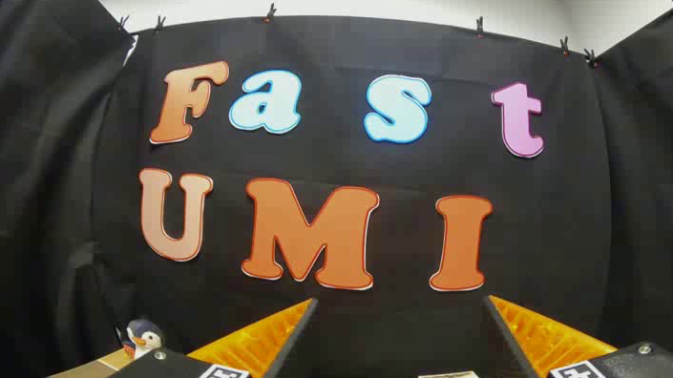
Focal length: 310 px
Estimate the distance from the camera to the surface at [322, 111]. about 0.942 metres
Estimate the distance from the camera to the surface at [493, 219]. about 0.833 metres
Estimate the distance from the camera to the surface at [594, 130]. about 0.860 metres
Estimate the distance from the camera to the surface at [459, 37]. about 0.974 metres
